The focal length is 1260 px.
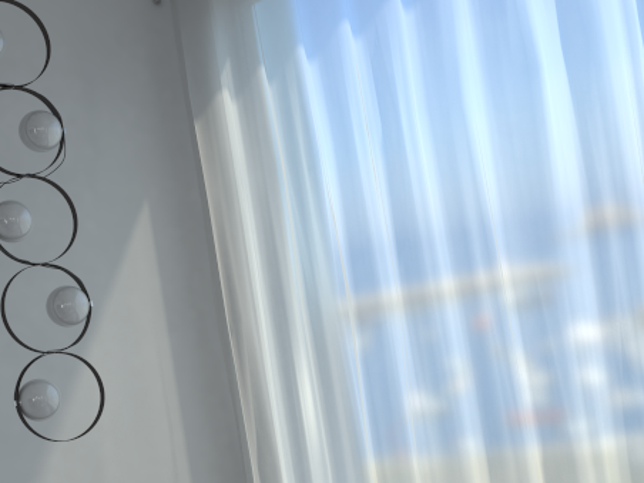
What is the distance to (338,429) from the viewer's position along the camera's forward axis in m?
5.10

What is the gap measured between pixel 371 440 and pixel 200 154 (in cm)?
168

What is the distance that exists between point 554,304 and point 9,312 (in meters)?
2.54

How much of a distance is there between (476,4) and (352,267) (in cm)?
119

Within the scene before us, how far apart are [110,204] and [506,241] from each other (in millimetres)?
2303

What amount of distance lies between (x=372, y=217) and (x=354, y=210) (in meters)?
0.09

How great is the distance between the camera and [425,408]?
15.1 feet

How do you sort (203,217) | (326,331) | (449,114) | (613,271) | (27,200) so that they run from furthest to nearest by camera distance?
(203,217) → (27,200) → (326,331) → (449,114) → (613,271)

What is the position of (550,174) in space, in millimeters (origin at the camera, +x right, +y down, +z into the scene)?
(734, -215, 4049)

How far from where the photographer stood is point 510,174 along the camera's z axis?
13.5ft

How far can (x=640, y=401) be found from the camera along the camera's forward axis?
3754mm

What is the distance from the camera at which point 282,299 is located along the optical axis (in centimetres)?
542

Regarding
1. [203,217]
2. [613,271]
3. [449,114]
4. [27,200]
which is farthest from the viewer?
[203,217]

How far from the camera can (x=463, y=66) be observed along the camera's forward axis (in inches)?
172

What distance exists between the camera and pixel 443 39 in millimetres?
4426

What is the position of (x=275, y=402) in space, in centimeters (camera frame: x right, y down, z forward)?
(-20, 71, 555)

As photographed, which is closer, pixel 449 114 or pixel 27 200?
pixel 449 114

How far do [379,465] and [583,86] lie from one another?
176 cm

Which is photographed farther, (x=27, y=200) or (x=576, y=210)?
(x=27, y=200)

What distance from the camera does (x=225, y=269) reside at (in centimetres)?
574

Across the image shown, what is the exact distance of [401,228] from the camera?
15.2 ft

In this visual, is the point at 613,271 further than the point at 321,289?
No

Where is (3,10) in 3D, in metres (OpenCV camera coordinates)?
(-1.37, -0.99, 5.71)
